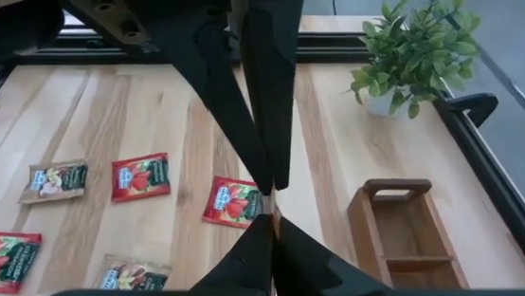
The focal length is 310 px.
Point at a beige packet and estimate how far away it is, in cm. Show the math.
Pixel: (57, 178)
Endpoints: (27, 184), (86, 177)
Size in the image = √((86 − 27)² + (184 − 177)²) = 59 px
True size ≈ 7.1 cm
Depth = focal length × true size / size in the image = 310 × 7.1 / 59 = 37.3 cm
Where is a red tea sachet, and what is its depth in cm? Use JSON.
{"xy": [0, 256], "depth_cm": 33.2}
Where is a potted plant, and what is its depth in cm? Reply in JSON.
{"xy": [424, 51], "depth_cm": 37.4}
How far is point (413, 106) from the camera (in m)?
0.410
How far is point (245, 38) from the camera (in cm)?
8.7
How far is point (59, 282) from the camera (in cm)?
32.2
